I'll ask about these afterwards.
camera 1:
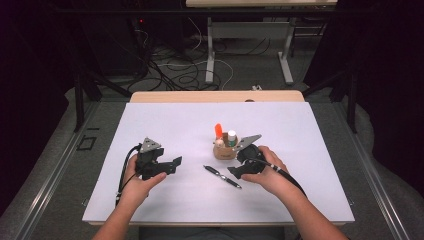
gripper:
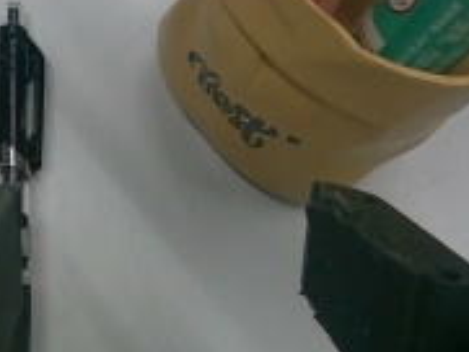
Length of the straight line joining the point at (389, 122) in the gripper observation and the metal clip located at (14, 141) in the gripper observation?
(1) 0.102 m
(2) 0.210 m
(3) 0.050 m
1
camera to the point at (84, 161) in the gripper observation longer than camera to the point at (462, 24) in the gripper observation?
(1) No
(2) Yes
2
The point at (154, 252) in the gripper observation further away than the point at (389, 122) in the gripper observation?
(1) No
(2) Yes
2
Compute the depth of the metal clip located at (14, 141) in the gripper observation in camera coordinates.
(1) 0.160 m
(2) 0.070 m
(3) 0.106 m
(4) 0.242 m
1
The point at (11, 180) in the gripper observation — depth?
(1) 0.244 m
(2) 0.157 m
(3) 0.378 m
2
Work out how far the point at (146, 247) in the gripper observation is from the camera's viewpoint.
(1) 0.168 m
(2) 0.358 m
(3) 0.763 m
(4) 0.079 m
1
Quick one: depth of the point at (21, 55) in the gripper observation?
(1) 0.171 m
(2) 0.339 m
1
